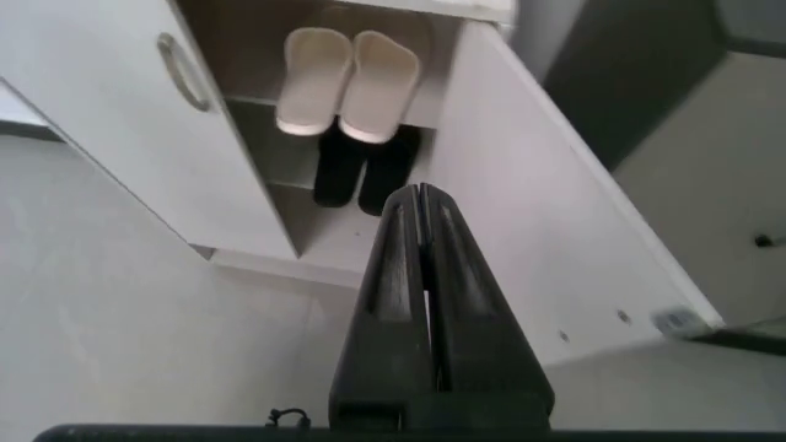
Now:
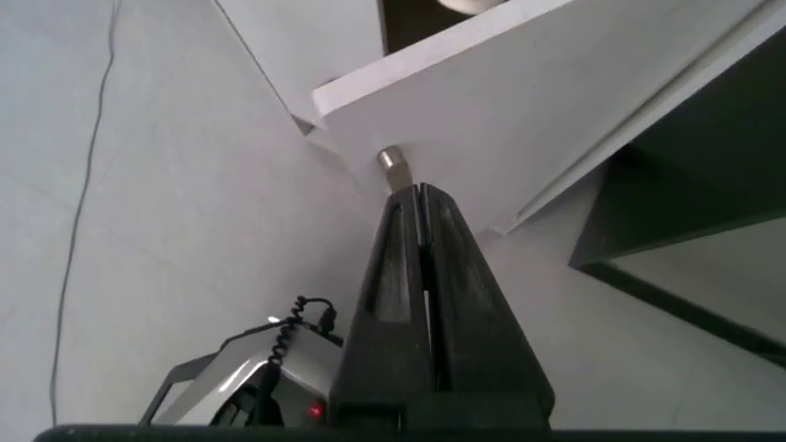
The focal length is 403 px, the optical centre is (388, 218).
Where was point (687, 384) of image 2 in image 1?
[598, 387]
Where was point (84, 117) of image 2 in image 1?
out of view
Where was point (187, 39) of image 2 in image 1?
[68, 198]
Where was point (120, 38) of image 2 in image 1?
out of view
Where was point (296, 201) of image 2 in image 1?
[209, 326]
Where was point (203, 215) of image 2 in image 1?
[108, 368]
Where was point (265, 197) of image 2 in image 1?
[176, 329]
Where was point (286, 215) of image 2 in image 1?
[201, 342]
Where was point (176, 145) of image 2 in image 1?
[68, 303]
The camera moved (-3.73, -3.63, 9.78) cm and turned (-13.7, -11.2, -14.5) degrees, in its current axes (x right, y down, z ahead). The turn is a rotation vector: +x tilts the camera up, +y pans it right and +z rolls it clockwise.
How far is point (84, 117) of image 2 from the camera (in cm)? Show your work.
In image 1: out of view, so can't triangulate
Estimated depth: about 118.4 cm
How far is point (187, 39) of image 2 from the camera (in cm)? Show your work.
In image 1: (68, 198)
Lens distortion: small
Without the rotation = (68, 198) rotated by (13.7, 11.2, 14.5) degrees = (191, 41)
Disparity in x = 191 - 187 = 4 px, too small to triangulate
Estimated depth: about 120.1 cm
